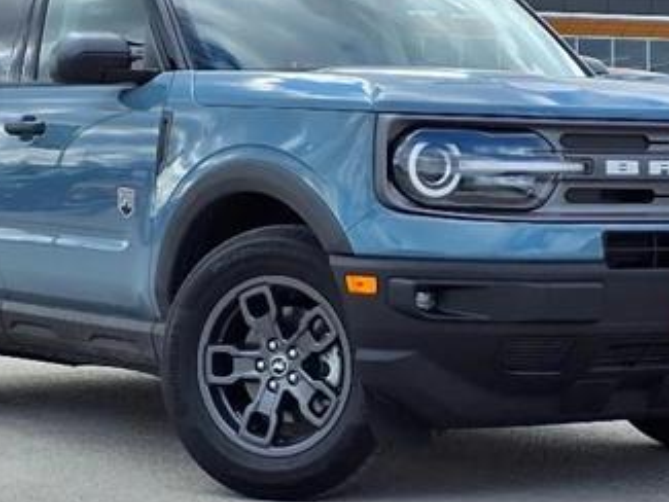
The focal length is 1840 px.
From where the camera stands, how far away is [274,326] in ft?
18.7

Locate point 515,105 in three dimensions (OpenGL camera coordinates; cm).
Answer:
(52, 42, -529)

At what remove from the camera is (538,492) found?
5879 mm

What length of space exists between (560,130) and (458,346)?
0.70 m

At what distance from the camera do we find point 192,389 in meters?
5.81

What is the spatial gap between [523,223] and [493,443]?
1765 millimetres

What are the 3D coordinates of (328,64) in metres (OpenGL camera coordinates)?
(-0.02, 0.63, -6.21)

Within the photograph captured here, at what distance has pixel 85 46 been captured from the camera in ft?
20.1

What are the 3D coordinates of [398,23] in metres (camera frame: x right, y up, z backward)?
(0.23, 0.82, -6.57)

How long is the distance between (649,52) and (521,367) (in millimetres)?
65497

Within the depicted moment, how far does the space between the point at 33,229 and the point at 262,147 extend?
137 cm

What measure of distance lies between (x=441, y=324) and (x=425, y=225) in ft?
0.94

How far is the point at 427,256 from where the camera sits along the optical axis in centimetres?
522

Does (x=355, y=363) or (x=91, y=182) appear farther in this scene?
(x=91, y=182)

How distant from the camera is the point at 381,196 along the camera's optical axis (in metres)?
5.31

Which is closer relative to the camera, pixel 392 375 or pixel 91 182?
pixel 392 375

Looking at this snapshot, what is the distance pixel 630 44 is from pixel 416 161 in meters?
65.0

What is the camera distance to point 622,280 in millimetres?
5242

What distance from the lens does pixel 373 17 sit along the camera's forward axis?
6539mm

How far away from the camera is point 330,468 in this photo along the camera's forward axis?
555 centimetres
